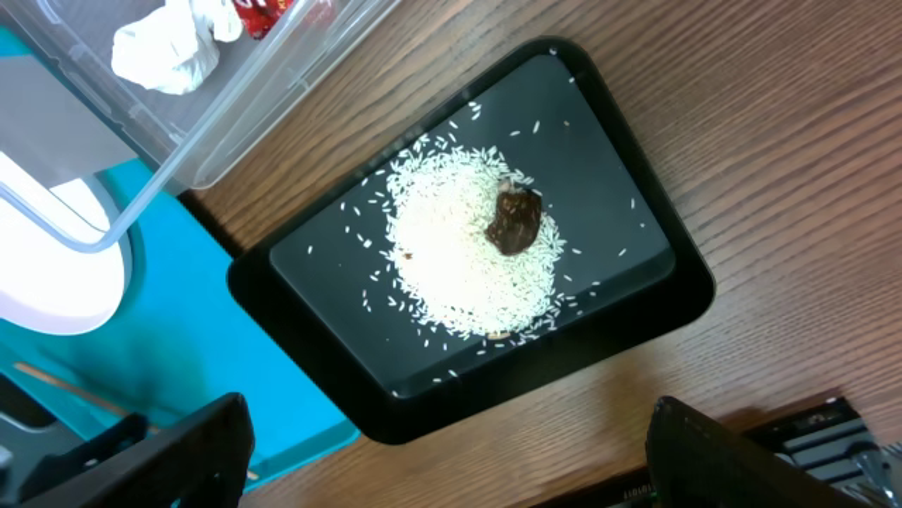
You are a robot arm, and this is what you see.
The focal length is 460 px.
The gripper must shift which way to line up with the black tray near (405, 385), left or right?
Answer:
left
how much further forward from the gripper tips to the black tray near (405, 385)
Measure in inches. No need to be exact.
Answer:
9 in
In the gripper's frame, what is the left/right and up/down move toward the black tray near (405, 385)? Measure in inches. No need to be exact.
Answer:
1 in left, 7 in down
